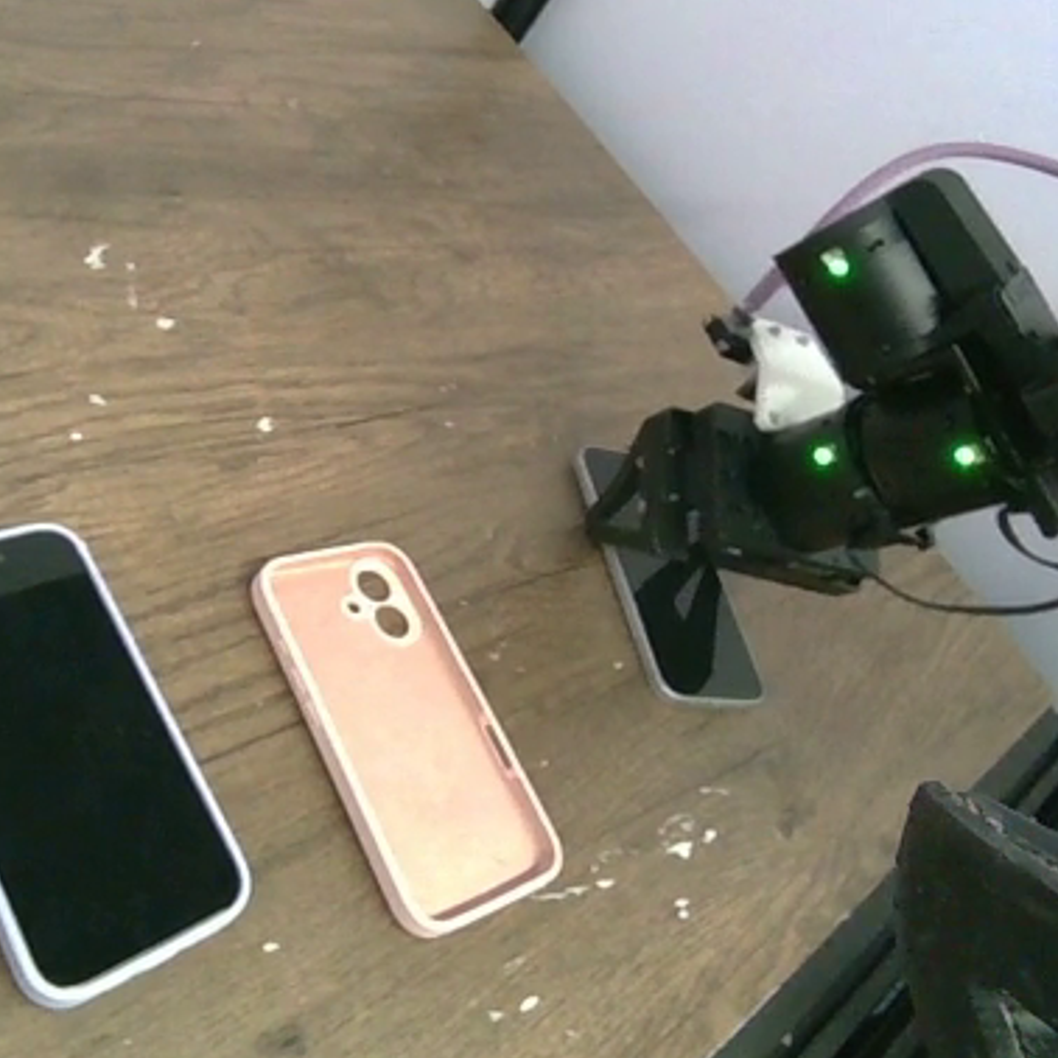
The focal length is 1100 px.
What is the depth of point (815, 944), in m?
0.464
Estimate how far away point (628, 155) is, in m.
0.922
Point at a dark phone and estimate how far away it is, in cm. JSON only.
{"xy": [678, 608], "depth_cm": 54.9}
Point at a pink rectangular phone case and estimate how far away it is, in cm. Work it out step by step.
Position in the image: (446, 813)
Endpoints: (314, 552), (493, 910)
Apparent span = √((493 − 314)² + (910 − 552)²) = 400 px
Real span ≈ 15.4 cm
Distance from the camera = focal length × real span ÷ apparent span = 1100 × 15.4 ÷ 400 = 42.4 cm
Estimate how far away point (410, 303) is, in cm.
60.6
